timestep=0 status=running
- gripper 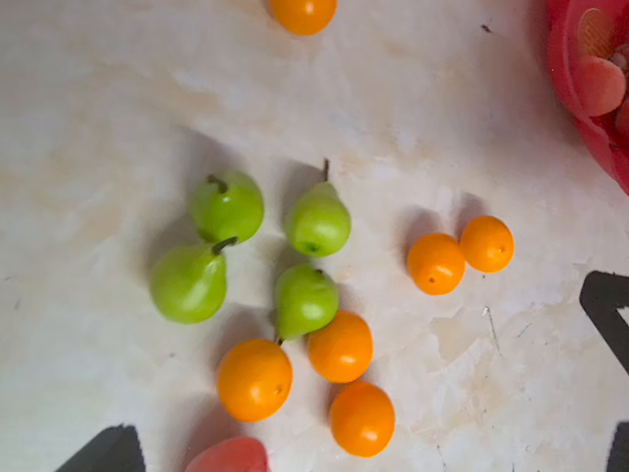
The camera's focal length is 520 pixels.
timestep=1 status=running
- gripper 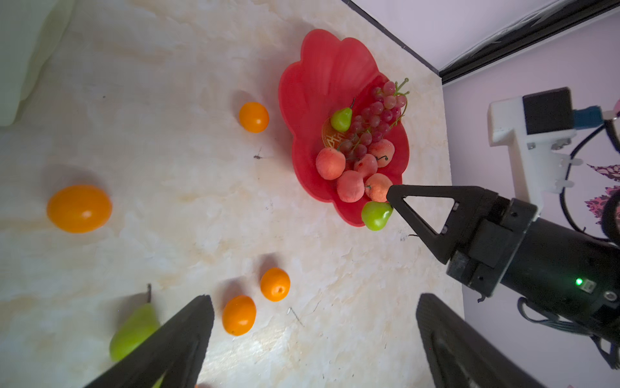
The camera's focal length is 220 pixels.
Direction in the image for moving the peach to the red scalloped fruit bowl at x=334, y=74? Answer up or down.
up
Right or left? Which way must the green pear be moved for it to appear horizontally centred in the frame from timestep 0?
right
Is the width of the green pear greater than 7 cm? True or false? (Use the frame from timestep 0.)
False.
